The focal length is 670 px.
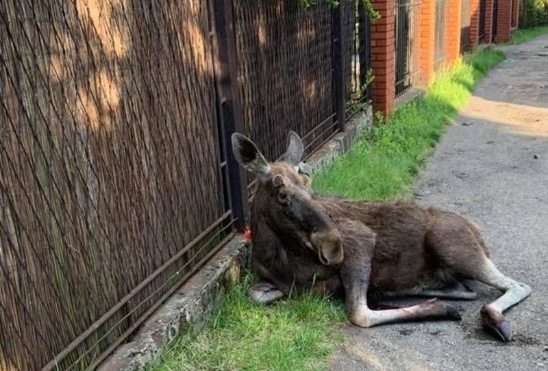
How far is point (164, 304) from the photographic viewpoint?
4.15m

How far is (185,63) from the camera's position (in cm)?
449

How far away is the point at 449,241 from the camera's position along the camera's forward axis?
4.81 metres

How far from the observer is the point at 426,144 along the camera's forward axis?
368 inches

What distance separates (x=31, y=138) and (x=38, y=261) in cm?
57

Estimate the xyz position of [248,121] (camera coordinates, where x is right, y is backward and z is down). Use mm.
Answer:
(-222, -5740, -553)

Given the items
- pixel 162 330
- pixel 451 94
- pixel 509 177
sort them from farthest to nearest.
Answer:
pixel 451 94 → pixel 509 177 → pixel 162 330

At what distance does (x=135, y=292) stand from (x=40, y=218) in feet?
3.13

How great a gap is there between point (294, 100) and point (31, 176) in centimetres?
429

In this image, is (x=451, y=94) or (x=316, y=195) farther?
(x=451, y=94)

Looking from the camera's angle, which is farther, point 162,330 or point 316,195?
point 316,195

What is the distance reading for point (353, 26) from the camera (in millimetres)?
9136

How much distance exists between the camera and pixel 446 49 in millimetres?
14532

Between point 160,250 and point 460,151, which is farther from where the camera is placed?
point 460,151

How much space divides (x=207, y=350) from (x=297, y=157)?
1613 millimetres

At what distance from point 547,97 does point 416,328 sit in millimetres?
10098

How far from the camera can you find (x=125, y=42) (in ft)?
12.4

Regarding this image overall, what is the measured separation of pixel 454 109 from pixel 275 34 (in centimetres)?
618

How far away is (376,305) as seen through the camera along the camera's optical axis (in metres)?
4.87

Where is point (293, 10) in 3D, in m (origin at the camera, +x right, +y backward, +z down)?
(0.20, -6.92, -1.82)

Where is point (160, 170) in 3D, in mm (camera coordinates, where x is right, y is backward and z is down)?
(-717, -4205, -93)

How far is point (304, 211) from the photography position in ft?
14.3

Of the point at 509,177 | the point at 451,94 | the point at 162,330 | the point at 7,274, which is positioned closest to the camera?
the point at 7,274
